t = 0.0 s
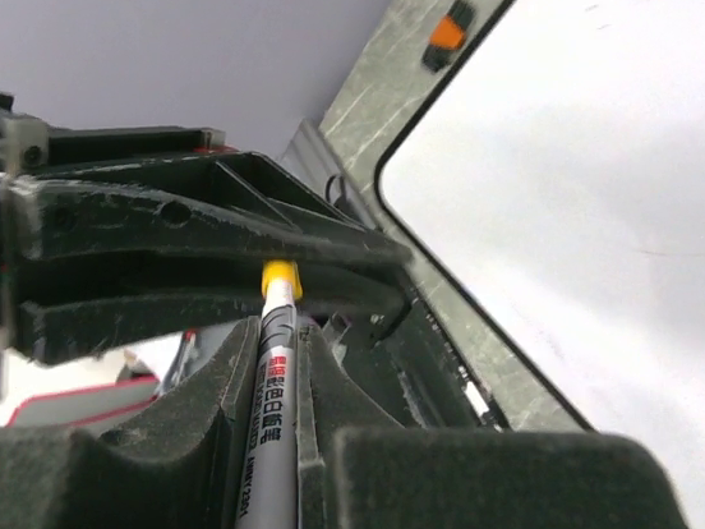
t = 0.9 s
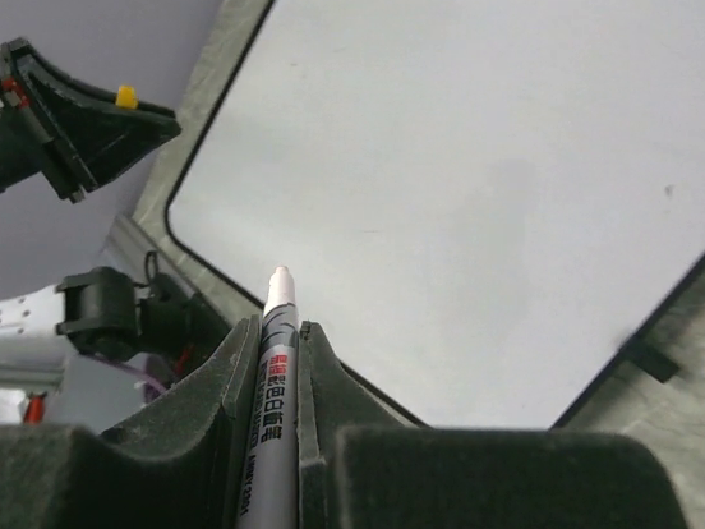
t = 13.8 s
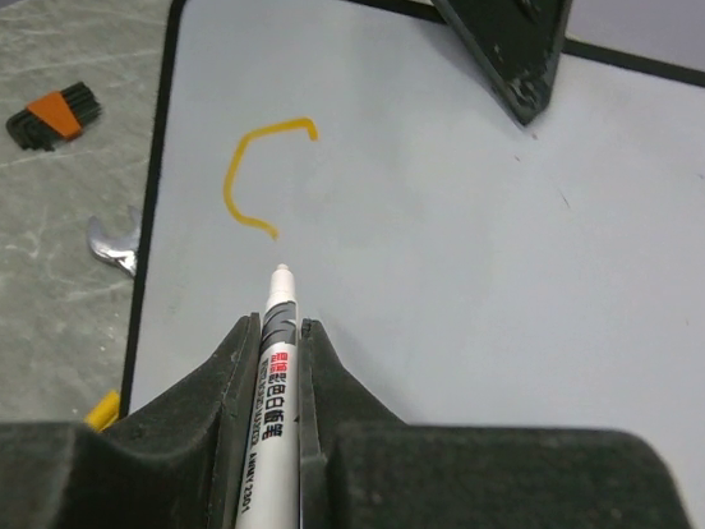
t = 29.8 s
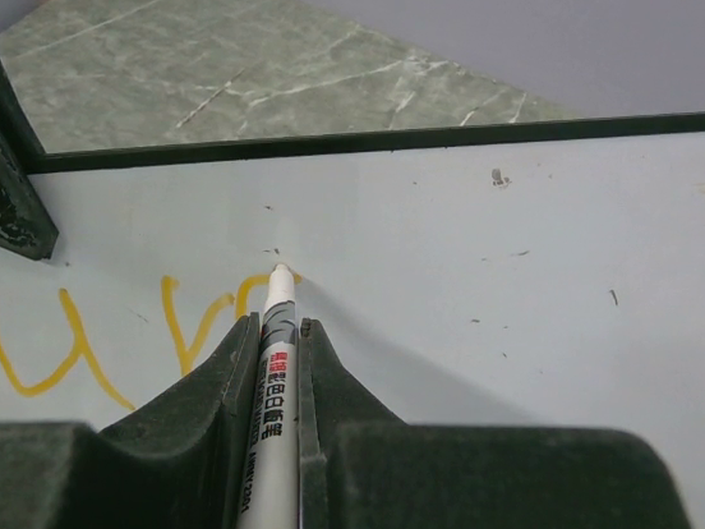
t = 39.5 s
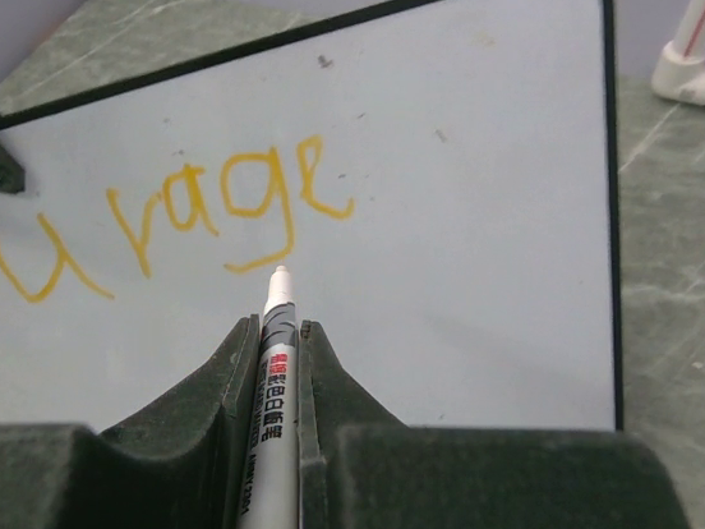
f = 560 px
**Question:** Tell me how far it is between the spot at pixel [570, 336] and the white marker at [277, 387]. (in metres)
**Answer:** Roughly 0.24 meters.

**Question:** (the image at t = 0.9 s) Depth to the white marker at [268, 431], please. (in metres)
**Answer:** 0.10 meters.

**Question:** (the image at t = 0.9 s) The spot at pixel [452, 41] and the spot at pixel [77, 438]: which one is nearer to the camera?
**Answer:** the spot at pixel [77, 438]

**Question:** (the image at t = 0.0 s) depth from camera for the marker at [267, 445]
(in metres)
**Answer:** Close to 0.09 meters.

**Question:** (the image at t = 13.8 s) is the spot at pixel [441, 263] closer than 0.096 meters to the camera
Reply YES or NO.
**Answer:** NO

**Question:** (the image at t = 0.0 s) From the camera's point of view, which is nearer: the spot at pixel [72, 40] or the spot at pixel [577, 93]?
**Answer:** Pretty sure it's the spot at pixel [577, 93].

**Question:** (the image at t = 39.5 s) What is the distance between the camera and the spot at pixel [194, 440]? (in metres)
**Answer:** Looks like 0.07 meters.

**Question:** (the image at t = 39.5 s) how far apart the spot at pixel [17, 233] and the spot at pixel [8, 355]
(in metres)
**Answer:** About 0.07 meters.

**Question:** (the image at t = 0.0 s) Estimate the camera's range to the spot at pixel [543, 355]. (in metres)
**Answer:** I'd estimate 0.32 meters.

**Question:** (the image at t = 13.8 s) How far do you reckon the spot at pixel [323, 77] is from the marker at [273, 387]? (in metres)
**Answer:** That's roughly 0.14 meters.

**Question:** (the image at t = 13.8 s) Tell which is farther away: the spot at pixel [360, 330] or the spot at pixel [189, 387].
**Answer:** The spot at pixel [360, 330].

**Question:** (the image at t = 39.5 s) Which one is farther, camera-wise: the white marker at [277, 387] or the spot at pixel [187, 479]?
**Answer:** I think the white marker at [277, 387].

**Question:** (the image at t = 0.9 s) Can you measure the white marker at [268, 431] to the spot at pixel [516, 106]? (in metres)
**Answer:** I get 0.28 meters.

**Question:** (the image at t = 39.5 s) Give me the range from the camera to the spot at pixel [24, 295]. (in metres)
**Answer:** I'd say 0.28 meters.

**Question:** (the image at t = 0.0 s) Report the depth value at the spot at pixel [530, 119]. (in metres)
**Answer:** That's 0.29 meters.

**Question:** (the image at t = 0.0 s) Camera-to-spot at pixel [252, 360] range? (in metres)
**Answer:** Depth: 0.12 meters.

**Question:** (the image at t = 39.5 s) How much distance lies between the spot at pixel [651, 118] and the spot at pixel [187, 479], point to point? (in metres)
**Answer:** Around 0.58 meters.

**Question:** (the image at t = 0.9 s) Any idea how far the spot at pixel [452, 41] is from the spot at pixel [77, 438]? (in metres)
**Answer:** About 0.33 meters apart.

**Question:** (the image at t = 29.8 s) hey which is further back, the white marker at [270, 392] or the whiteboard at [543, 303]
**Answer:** My answer is the whiteboard.

